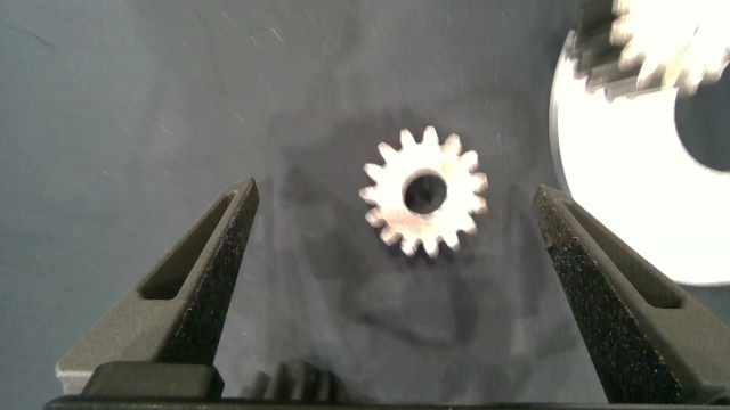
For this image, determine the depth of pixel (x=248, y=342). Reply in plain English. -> Pixel (x=248, y=342) appears at a camera distance of 15.7 cm.
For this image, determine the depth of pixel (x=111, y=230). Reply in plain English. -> Pixel (x=111, y=230) appears at a camera distance of 14.8 cm.
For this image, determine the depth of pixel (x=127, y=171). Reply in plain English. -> Pixel (x=127, y=171) appears at a camera distance of 14.5 cm.
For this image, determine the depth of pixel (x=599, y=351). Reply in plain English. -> Pixel (x=599, y=351) appears at a camera distance of 8.8 cm.
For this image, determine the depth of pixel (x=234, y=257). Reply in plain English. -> Pixel (x=234, y=257) appears at a camera distance of 10.4 cm.
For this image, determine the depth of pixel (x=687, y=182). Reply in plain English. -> Pixel (x=687, y=182) appears at a camera distance of 14.0 cm.
